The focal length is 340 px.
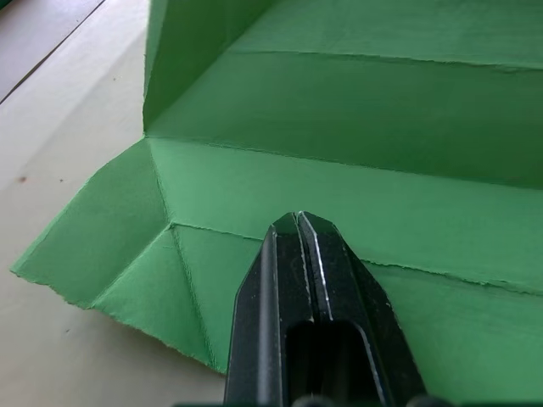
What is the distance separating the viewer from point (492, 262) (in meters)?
0.091

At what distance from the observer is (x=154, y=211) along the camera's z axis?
0.376 ft

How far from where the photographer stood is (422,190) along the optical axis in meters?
0.107

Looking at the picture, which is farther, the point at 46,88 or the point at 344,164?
the point at 46,88

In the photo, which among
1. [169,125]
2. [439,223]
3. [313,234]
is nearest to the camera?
[313,234]

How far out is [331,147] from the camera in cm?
12.1

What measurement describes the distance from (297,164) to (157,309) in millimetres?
66

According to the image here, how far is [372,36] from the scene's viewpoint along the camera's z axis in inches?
4.60

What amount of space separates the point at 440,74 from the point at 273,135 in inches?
2.39

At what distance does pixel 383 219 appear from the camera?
0.340ft

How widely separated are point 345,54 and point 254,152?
0.156ft

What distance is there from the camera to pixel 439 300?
88 mm

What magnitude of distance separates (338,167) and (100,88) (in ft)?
0.438

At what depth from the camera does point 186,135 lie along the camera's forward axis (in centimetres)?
13.4

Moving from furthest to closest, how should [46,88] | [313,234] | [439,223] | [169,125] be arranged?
1. [46,88]
2. [169,125]
3. [439,223]
4. [313,234]

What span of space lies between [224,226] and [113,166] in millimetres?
49

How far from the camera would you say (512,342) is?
0.082 metres

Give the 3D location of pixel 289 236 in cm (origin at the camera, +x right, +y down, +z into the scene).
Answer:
(0.4, 0.8, 7.8)

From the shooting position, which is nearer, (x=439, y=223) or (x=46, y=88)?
(x=439, y=223)

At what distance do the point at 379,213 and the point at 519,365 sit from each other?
0.167ft

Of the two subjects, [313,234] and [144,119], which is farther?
[144,119]

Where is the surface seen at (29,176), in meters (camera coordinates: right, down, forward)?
(-0.109, -0.012, 0.149)

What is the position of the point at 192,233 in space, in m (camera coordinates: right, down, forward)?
(-0.026, 0.010, 0.108)
